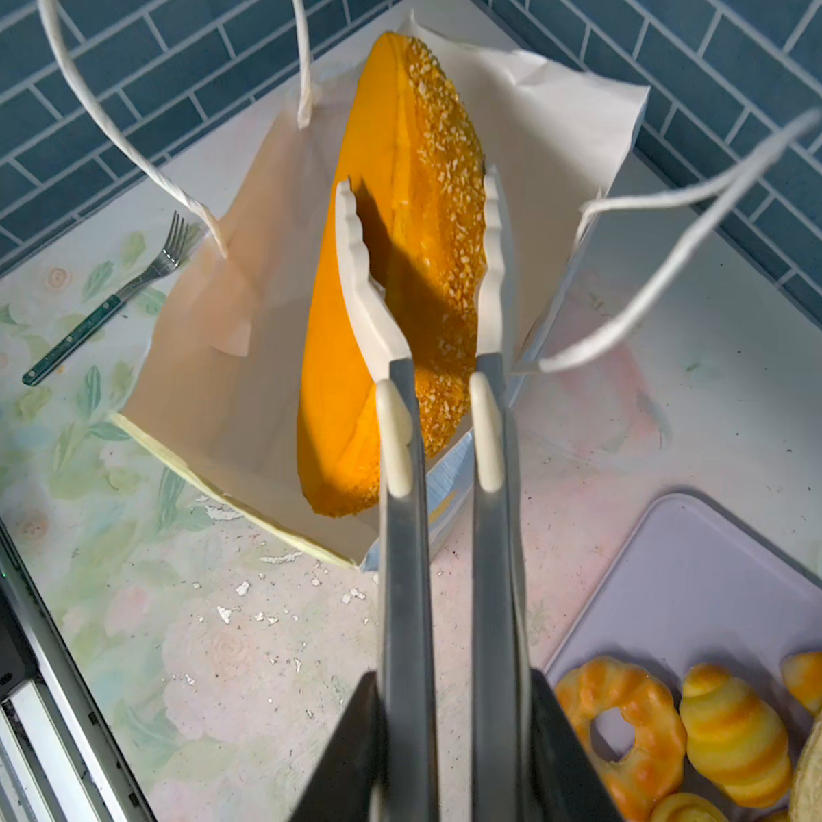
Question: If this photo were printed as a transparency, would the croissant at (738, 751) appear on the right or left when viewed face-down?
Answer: Left

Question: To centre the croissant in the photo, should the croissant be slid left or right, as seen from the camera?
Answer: Left

